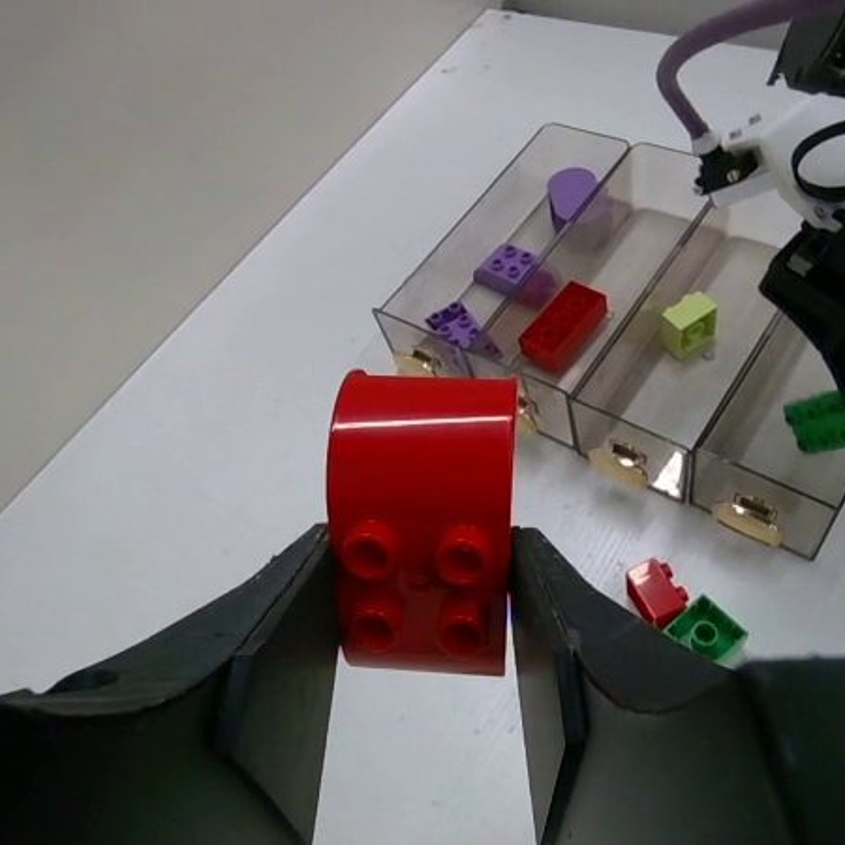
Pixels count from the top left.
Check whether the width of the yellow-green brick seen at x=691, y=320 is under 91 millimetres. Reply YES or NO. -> YES
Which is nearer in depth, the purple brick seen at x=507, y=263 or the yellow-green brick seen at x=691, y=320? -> Looks like the yellow-green brick.
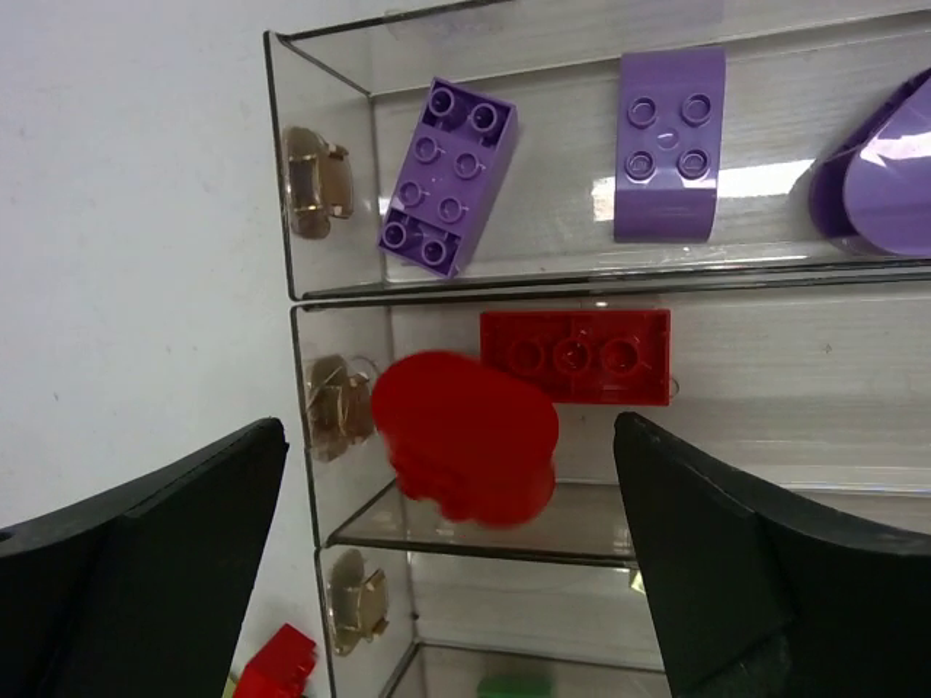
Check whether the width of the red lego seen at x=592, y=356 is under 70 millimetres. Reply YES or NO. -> YES
